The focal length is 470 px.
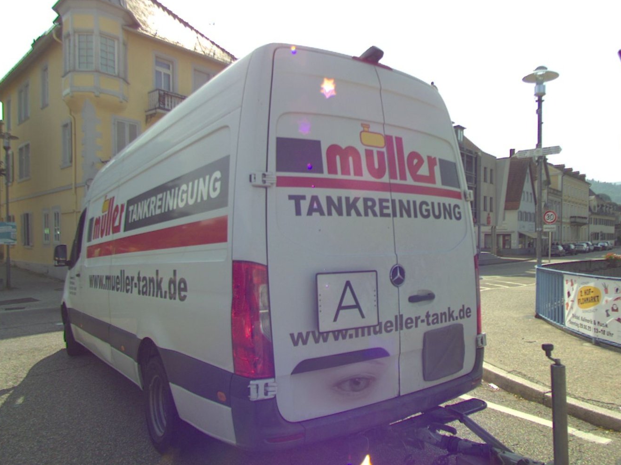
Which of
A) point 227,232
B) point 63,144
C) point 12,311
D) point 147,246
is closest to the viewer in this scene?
point 227,232

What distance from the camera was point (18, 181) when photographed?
85.1ft

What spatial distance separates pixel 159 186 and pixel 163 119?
1.91 ft

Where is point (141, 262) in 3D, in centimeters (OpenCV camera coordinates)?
(-130, 23, 361)

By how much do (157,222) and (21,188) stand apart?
87.6 ft

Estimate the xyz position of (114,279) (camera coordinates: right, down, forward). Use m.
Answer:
(-1.81, 0.42, 4.31)

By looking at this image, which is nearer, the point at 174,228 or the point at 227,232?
the point at 227,232

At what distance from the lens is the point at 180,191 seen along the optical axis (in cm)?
309

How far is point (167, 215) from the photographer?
3.23 metres

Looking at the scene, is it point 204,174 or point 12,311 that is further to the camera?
point 12,311

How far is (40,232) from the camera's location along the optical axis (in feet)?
76.0

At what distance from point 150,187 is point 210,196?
114 centimetres

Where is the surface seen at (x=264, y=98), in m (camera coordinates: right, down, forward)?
(-0.24, -0.67, 2.42)

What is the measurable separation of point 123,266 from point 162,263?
3.66 ft

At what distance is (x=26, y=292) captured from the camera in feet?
54.4

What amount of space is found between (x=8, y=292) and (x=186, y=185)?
17.1m

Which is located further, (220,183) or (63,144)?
(63,144)

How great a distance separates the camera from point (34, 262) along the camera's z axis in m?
24.0

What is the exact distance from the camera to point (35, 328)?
9164 millimetres

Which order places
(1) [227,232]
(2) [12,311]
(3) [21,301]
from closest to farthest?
(1) [227,232] < (2) [12,311] < (3) [21,301]

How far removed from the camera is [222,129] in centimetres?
270

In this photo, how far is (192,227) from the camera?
287 centimetres

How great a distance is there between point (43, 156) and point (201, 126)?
2348 cm
